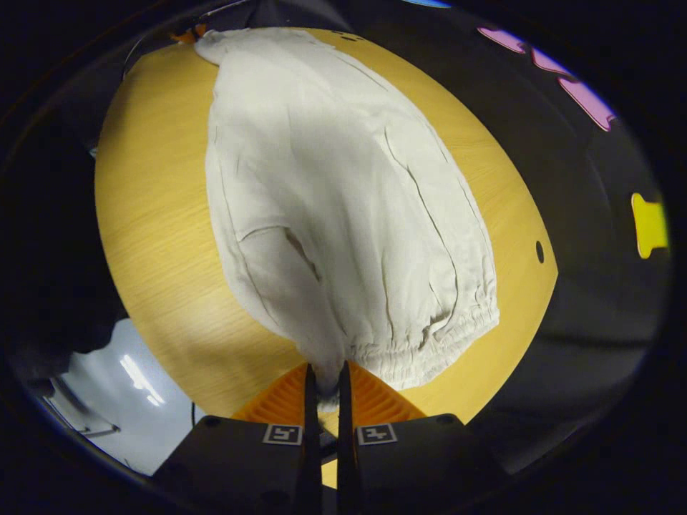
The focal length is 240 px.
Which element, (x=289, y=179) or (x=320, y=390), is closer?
(x=320, y=390)

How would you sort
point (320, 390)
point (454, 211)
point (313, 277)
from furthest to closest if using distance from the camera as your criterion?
1. point (454, 211)
2. point (313, 277)
3. point (320, 390)

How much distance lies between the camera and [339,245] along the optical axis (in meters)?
0.164

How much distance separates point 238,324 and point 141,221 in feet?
0.413

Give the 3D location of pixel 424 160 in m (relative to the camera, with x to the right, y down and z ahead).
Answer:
(0.100, -0.133, 0.244)

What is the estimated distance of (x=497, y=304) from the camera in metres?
0.249

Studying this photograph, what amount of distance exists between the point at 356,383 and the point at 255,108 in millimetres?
262

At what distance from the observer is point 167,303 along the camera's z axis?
12.8 centimetres

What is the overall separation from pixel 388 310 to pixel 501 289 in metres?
0.208

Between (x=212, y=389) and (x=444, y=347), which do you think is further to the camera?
(x=444, y=347)

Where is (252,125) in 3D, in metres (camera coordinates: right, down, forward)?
(-0.078, -0.135, 0.161)

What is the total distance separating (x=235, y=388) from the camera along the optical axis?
0.131 meters

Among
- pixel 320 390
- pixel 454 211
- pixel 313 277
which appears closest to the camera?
pixel 320 390

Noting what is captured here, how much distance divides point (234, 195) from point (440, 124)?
1.155ft

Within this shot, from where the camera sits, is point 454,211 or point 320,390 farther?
point 454,211

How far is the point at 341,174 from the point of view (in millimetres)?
173

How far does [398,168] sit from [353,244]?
12.3cm

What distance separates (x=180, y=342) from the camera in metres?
0.125

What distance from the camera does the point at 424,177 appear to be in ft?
0.771

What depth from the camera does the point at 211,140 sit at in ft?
0.490

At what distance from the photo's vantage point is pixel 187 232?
0.471 feet

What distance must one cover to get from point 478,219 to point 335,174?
202mm

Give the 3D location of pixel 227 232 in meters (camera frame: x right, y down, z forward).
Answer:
(-0.081, -0.021, 0.146)
